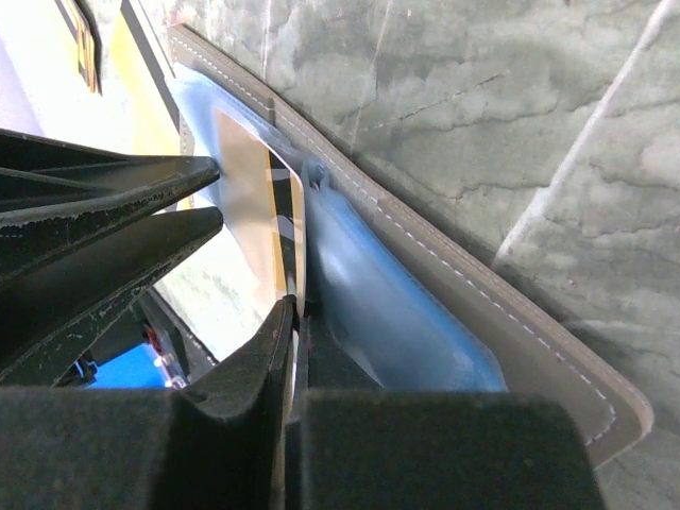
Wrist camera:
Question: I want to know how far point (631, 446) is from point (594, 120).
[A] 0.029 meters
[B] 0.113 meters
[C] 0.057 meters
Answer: [C]

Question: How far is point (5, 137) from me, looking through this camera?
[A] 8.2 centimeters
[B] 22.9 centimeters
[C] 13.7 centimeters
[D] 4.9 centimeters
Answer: [C]

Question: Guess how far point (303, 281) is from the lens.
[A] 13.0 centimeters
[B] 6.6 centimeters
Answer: [A]

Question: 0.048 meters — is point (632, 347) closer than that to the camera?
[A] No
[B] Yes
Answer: [A]

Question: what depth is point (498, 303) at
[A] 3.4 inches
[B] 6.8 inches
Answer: [A]

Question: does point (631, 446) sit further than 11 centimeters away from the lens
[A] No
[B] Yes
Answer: [A]

